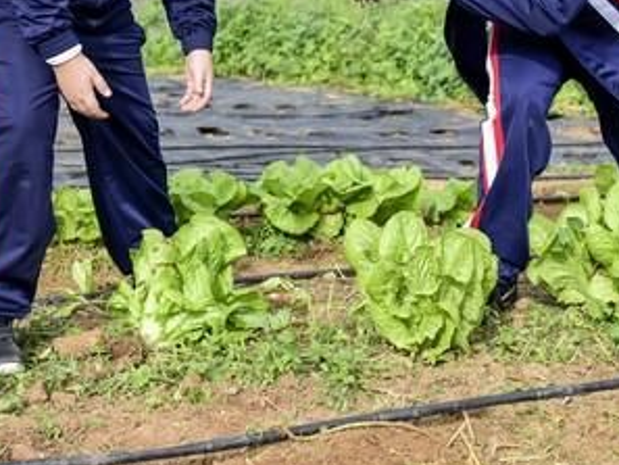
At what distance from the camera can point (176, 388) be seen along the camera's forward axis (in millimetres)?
3178

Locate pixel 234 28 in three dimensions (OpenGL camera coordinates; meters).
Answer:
(-0.81, 2.21, -14.67)

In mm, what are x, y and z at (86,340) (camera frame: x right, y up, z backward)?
(-571, -276, -3506)

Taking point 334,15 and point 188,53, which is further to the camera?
point 334,15

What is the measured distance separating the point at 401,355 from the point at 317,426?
1.92ft

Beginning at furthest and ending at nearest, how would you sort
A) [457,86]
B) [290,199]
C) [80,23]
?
[457,86] > [290,199] > [80,23]

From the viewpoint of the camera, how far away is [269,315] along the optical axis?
11.7 ft

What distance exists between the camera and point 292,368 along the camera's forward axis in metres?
3.29

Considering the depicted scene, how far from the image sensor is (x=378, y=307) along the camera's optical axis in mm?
3300

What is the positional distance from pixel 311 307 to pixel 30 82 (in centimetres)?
103

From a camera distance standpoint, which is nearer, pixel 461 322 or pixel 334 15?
pixel 461 322

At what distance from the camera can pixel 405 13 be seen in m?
12.3

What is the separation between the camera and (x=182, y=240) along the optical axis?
3.41m

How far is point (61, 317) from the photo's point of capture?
3828 mm

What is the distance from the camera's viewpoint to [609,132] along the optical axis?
4151mm

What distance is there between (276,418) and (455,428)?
38 cm

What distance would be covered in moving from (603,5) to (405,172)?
1034mm

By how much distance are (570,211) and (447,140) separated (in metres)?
4.53

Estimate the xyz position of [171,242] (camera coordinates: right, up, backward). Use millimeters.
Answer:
(-347, -26, -3449)

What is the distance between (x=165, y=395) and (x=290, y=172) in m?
1.65

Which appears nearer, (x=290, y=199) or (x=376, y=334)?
(x=376, y=334)

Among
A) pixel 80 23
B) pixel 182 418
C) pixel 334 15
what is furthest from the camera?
pixel 334 15

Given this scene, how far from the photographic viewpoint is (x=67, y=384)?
325 centimetres
